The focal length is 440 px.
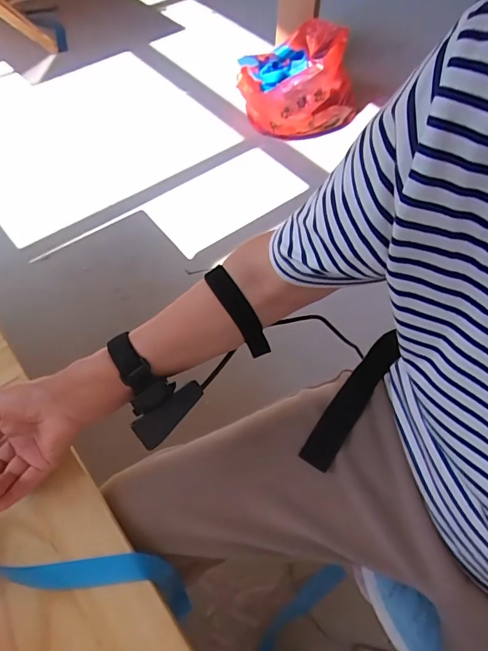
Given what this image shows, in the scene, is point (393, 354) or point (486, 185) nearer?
point (486, 185)

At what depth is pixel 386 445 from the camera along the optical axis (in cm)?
44.8

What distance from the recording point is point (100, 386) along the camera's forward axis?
39.9 centimetres

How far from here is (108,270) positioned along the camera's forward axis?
1301mm

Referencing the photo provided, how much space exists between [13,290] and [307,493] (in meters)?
1.099

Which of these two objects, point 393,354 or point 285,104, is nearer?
point 393,354

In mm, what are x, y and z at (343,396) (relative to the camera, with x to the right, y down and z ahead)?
(105, 75, 457)

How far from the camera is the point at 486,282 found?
0.242 metres

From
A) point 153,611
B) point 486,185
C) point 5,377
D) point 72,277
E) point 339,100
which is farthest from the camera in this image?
point 339,100

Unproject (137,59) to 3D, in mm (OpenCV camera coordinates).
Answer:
(-466, -1159, 1913)

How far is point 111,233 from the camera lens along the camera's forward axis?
1318 millimetres

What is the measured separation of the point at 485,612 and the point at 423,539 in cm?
7.1

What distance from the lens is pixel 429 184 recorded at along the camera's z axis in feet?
0.709

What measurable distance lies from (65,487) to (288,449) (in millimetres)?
230

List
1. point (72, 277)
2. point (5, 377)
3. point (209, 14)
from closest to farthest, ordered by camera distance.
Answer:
point (5, 377) < point (72, 277) < point (209, 14)

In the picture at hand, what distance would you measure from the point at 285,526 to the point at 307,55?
5.024 feet

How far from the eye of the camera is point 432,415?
1.067 feet

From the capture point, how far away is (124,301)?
1.224 m

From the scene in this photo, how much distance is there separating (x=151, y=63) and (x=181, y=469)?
1994 millimetres

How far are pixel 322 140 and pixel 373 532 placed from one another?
1.373 meters

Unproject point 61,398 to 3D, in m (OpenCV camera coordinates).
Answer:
(-0.166, 0.066, 0.396)

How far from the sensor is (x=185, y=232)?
5.151ft

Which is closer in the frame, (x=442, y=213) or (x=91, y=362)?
(x=442, y=213)
